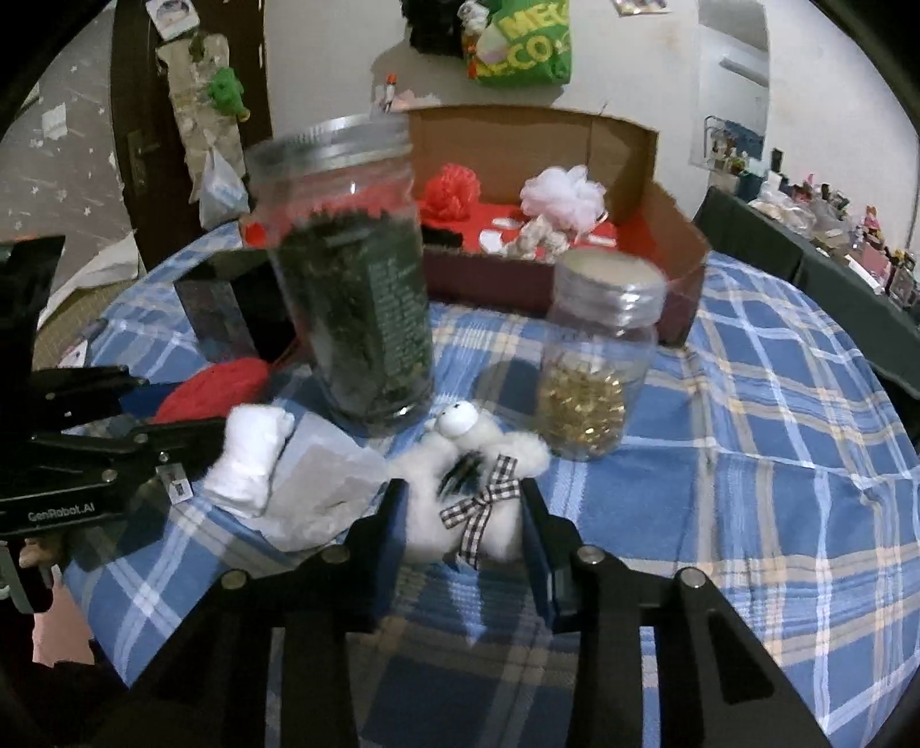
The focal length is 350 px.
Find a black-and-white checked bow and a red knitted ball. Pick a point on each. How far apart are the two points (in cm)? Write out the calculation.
Black-and-white checked bow: pixel (503, 487), depth ≈ 11.3 cm
Red knitted ball: pixel (218, 388), depth ≈ 13.9 cm
Gap in the image plane ≈ 13.4 cm
Depth gap = 13.9 − 11.3 = 2.6 cm
Total distance = √(gap in the image plane² + depth gap²) = √(13.4² + 2.6²) = 13.6 cm
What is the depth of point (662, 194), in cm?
24.5
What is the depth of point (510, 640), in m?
0.095
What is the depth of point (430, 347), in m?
0.151
